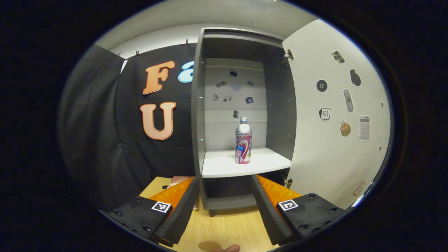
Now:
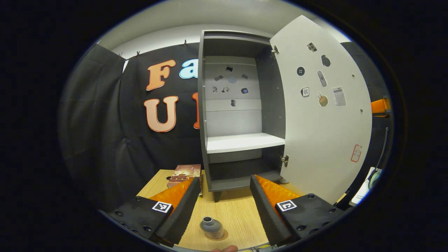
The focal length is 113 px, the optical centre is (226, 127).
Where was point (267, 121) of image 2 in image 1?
[272, 137]
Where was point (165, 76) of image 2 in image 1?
[163, 79]
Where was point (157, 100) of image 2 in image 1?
[154, 106]
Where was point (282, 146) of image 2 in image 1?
[287, 169]
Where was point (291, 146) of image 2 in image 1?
[297, 171]
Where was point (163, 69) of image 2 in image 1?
[161, 71]
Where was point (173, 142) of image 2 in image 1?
[169, 151]
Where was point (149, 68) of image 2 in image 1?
[147, 70]
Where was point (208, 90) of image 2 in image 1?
[208, 98]
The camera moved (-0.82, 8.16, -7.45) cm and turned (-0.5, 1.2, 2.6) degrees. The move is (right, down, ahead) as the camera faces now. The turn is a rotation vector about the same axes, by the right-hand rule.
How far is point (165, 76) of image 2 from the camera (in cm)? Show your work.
In image 1: (163, 79)
Lens distortion: too large to triangulate
Estimated depth ~ 78.0 cm
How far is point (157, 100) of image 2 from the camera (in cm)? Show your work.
In image 1: (154, 106)
Lens distortion: too large to triangulate
Estimated depth ~ 78.1 cm
